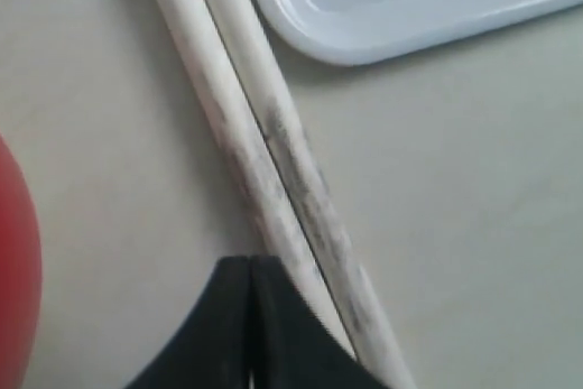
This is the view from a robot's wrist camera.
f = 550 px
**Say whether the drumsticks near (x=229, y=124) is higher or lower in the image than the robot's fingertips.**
higher

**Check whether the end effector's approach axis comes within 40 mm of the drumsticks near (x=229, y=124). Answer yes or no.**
yes

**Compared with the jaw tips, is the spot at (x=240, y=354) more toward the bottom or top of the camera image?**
bottom

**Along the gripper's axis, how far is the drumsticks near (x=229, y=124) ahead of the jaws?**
63 mm

